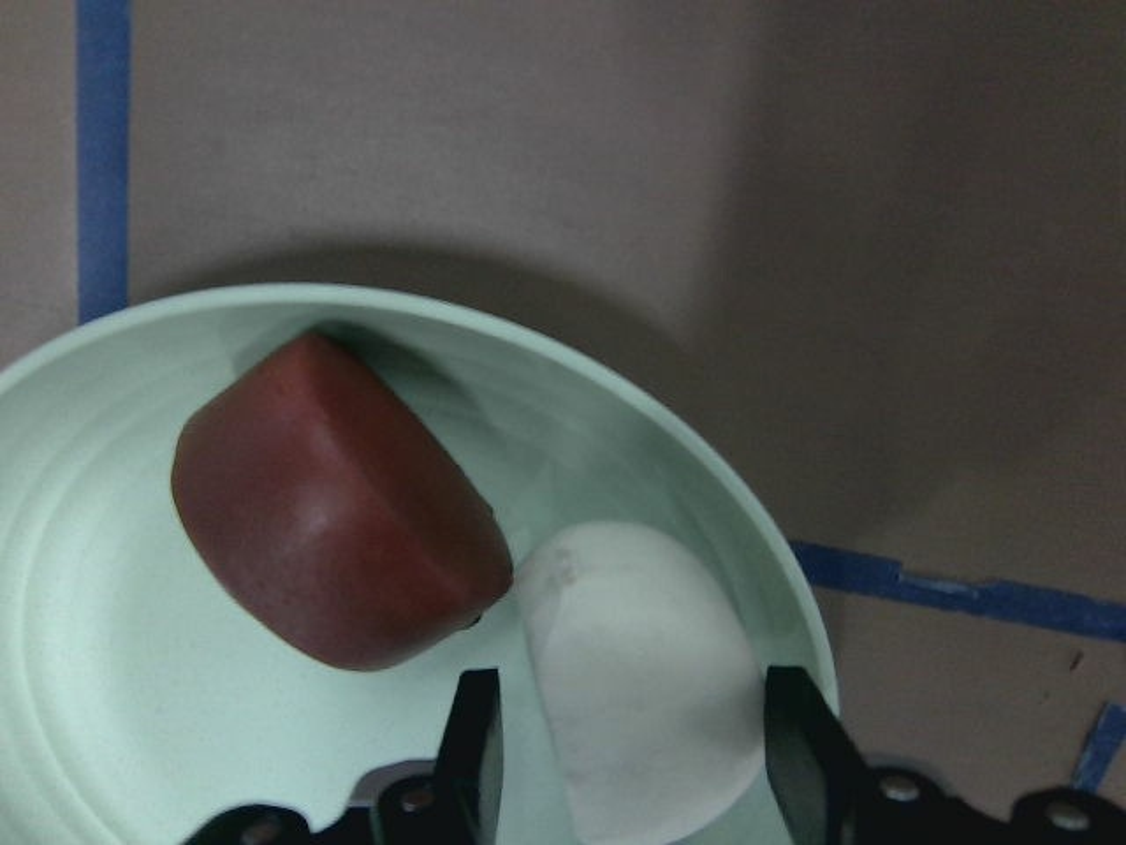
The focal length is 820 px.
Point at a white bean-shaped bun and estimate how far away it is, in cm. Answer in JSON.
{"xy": [643, 706], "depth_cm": 14.7}
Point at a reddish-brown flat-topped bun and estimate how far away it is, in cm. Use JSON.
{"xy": [336, 511], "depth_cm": 13.3}
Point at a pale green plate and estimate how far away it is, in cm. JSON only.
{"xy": [88, 706], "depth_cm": 19.1}
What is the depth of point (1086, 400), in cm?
16.8
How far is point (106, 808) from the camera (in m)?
0.20
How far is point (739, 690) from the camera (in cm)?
14.8
